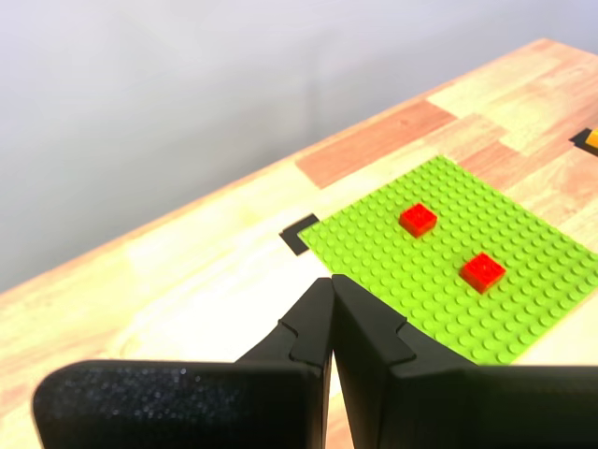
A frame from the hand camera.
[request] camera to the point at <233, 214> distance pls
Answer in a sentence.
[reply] In camera coordinates, the point at <233, 214> has a depth of 50.8 cm.
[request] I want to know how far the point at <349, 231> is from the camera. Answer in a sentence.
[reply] The camera is separated from the point at <349, 231> by 46.4 cm.
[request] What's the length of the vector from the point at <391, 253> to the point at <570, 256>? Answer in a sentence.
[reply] The distance of the point at <391, 253> from the point at <570, 256> is about 20.0 cm.
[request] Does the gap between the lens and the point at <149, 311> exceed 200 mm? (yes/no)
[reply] yes
